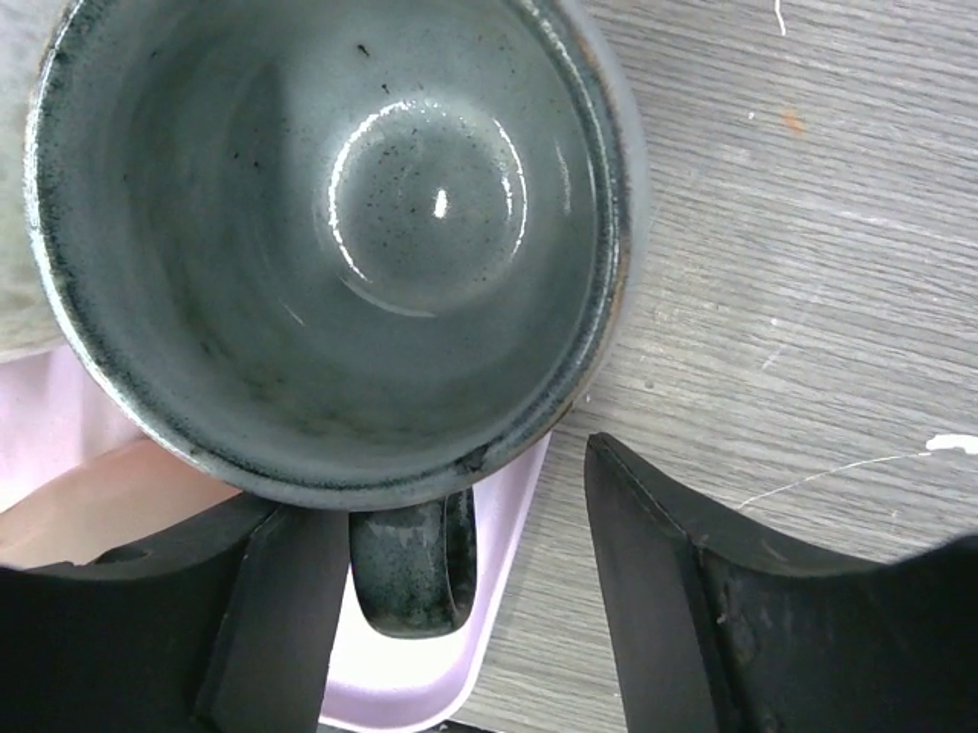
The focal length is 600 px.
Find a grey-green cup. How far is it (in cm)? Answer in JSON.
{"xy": [338, 229], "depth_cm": 14.2}
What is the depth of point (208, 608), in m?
0.066
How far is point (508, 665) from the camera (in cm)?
20.6
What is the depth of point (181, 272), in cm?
10.1
